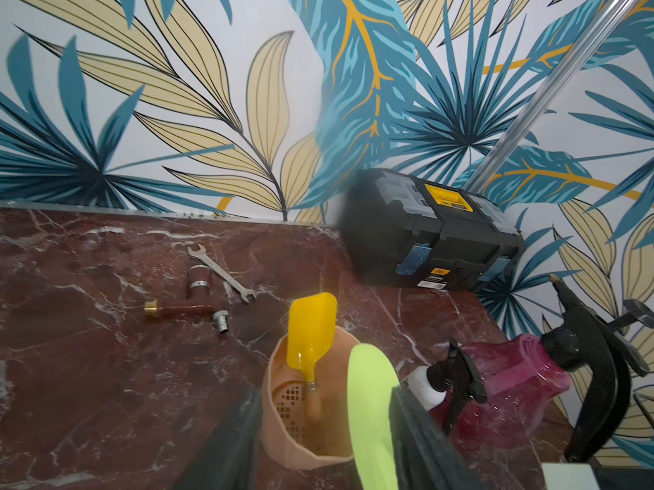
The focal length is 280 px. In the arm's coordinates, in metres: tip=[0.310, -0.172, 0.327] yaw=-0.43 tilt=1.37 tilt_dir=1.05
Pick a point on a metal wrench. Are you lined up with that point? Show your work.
Metal wrench: pixel (246, 292)
Going straight down, the gripper lands: below the picture
Gap right in the picture: about -0.016 m
Gap up in the picture: about 0.278 m
Picture right, in the arm's axes = (cos(yaw), sin(yaw)) = (cos(-0.43), sin(-0.43)) = (0.909, -0.417)
Picture up, in the arm's axes = (-sin(yaw), cos(yaw)) = (0.417, 0.909)
Move = gap right * picture right + gap up * picture up = -0.016 * (0.909, -0.417) + 0.278 * (0.417, 0.909) = (0.101, 0.259) m
New position = tip + move = (0.310, -0.172) + (0.101, 0.259) = (0.411, 0.087) m
Distance to move = sqrt(0.101^2 + 0.259^2) = 0.278 m
Lined up (within 0.02 m)? 0.278 >= 0.02, so no
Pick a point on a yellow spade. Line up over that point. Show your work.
Yellow spade: pixel (312, 311)
Going straight down, the gripper lands: below the picture
Gap right in the picture: about 0.056 m
Gap up in the picture: about 0.164 m
Picture right, in the arm's axes = (cos(yaw), sin(yaw)) = (cos(-0.43), sin(-0.43)) = (0.909, -0.417)
Picture up, in the arm's axes = (-sin(yaw), cos(yaw)) = (0.417, 0.909)
Move = gap right * picture right + gap up * picture up = 0.056 * (0.909, -0.417) + 0.164 * (0.417, 0.909) = (0.119, 0.126) m
New position = tip + move = (0.310, -0.172) + (0.119, 0.126) = (0.429, -0.046) m
Distance to move = sqrt(0.119^2 + 0.126^2) = 0.173 m
Lined up already (within 0.02 m)? 0.173 >= 0.02, so no
